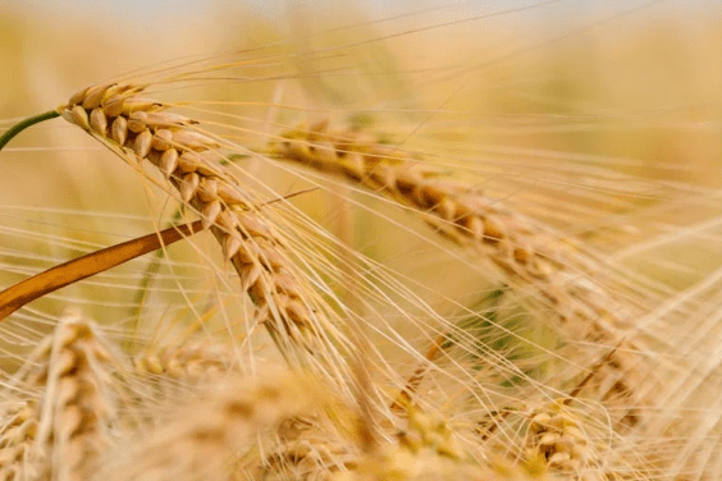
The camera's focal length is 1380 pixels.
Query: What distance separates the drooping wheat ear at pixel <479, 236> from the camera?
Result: 13.2 inches
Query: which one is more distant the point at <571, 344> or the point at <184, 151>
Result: The point at <571, 344>
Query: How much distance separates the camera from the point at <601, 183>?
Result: 12.3 inches
